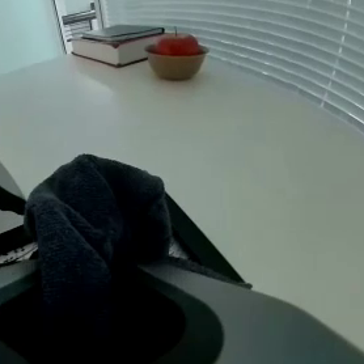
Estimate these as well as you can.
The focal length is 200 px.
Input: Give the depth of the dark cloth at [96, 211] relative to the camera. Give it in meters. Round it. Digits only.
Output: 0.09
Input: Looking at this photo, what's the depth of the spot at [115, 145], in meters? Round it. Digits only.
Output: 0.21
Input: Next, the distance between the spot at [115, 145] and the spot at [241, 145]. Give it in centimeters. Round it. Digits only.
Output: 14
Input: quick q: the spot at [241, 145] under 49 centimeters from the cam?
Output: yes
